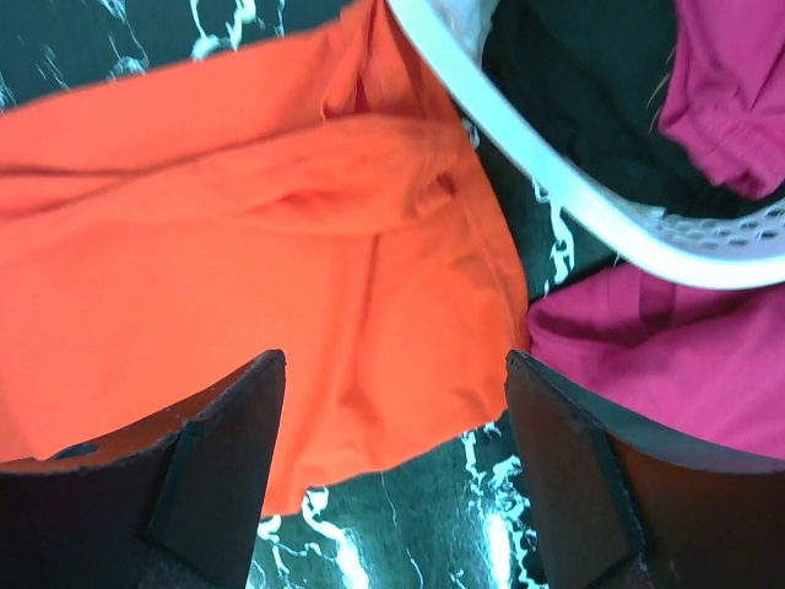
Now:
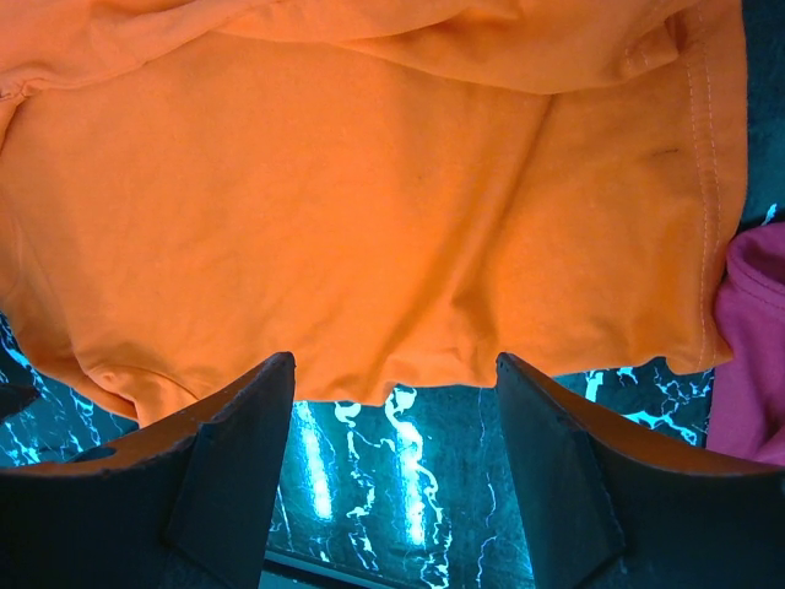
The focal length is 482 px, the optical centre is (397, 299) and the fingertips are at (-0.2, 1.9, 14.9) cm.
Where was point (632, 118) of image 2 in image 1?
[435, 241]
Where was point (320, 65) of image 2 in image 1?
[193, 235]
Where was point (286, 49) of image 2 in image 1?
[163, 227]
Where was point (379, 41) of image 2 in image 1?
[238, 214]
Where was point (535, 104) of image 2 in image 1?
[365, 242]
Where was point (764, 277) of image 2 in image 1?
[555, 335]
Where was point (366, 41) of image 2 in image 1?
[227, 215]
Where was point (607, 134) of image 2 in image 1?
[421, 254]
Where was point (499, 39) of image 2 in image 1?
[328, 203]
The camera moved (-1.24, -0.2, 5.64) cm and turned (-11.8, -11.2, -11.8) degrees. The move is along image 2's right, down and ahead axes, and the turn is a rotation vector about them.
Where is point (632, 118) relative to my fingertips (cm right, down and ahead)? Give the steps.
In image 1: (435, 241)
Lens distortion: small
With the camera's turn undone = (435, 241) rotated by (11.8, 11.2, 11.8) degrees = (559, 152)
Parallax in x = 559 − 632 = -73 px
Pixels from centre = 559 − 397 = 162 px
Depth = (focal length × move right − pixels from centre × move ahead) / parallax = (482 × (-1.24) − 162 × 5.64) / (-73) = (-597.68 − 913.68) / (-73) = -1511.36 / (-73) = 20.7 cm
Right of the camera ≈ 10.2 cm
Down from the camera ≈ -7.9 cm
Offset = (right, down, depth) − fingertips = (10.2, -7.9, 20.7) − (-0.2, 1.9, 14.9) = (10.4, -9.8, 5.8) cm
Would the fingertips close on that exact spot? no
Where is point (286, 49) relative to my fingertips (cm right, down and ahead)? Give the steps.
In image 1: (163, 227)
Lens distortion: small
With the camera's turn undone = (163, 227) rotated by (11.8, 11.2, 11.8) degrees = (289, 93)
Parallax in y = 93 − 49 = 44 px
Pixels from centre = 93 − 299 = -206 px
Depth = (focal length × move down − pixels from centre × move ahead) / parallax = (482 × (-0.2) − (-206) × 5.64) / 44 = (-96.4 − (-1161.84)) / 44 = 1065.44 / 44 = 24.2 cm
Right of the camera = (x − centre x) × depth / focal length = (286 − 397) × 24.2 / 482 = -5.6 cm
Down from the camera = (y − centre y) × depth / focal length = (49 − 299) × 24.2 / 482 = -12.6 cm
Offset = (right, down, depth) − fingertips = (-5.6, -12.6, 24.2) − (-0.2, 1.9, 14.9) = (-5.4, -14.5, 9.3) cm
Would the fingertips close on that exact spot? no
